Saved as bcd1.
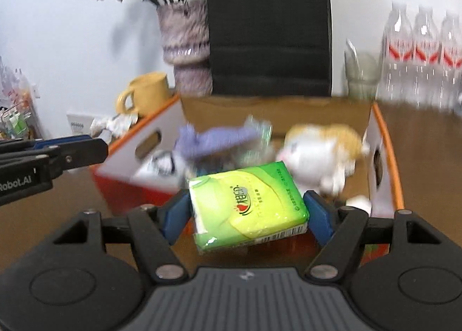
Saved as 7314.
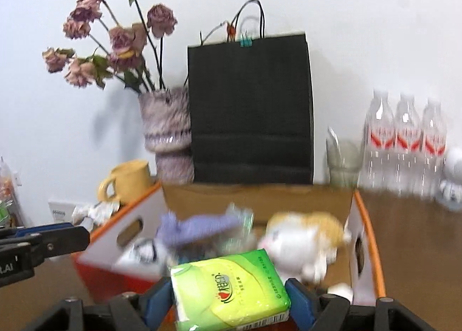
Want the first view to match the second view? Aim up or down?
Up
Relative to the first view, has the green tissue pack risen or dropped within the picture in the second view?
Dropped
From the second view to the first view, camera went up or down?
Down
